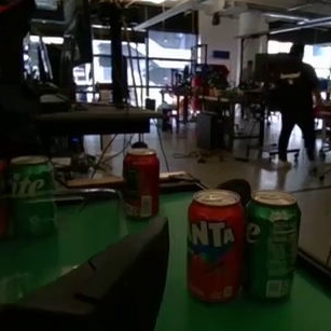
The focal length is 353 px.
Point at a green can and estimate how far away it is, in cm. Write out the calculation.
Position in the image: (273, 245)
Endpoints: (273, 190), (273, 298)
Apparent size = 298 − 190 = 108 px
True size ≈ 12.7 cm
Distance from the camera = focal length × true size / apparent size = 353 × 12.7 / 108 = 41.5 cm
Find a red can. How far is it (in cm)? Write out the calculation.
Position in the image: (216, 245)
Endpoints: (214, 302), (217, 189)
Apparent size = √((217 − 214)² + (302 − 189)²) = 113 px
True size ≈ 13.1 cm
Distance from the camera = focal length × true size / apparent size = 353 × 13.1 / 113 = 40.9 cm
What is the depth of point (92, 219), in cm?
63.5
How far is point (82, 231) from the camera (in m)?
0.59
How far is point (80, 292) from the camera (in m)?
0.06
